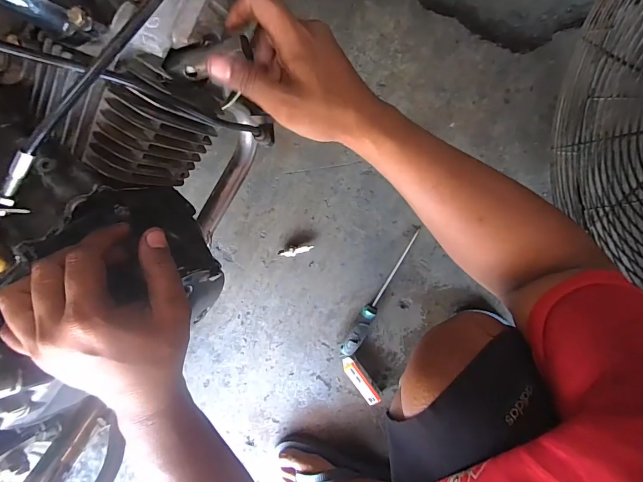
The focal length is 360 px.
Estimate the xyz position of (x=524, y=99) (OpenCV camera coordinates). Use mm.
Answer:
(309, -214, 542)

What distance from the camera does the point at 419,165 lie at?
0.944ft

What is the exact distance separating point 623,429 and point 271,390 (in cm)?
58.6

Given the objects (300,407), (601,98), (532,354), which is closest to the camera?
(532,354)

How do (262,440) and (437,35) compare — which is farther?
(262,440)

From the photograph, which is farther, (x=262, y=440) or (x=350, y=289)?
(x=262, y=440)

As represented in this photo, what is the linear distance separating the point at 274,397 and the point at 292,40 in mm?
594

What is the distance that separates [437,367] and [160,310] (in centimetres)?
19.5

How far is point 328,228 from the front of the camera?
1.990 ft

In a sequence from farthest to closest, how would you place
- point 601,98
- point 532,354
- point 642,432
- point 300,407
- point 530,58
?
point 300,407
point 530,58
point 601,98
point 532,354
point 642,432

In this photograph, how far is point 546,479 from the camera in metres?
0.172

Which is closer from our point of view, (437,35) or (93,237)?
(93,237)

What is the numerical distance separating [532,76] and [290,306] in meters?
0.528

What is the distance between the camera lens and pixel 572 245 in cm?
28.8

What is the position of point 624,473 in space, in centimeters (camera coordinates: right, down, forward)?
(13.0, 10.0, 15.0)

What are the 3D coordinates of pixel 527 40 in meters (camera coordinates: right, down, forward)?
(0.310, -0.300, 0.536)

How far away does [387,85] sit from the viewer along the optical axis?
0.569m

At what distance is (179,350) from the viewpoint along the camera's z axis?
0.266m

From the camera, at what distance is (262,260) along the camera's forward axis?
635 millimetres

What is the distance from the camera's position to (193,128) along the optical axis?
1.074 feet

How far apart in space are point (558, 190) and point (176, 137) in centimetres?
45.3

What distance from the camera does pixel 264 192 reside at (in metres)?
0.620

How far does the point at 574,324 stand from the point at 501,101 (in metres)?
0.431
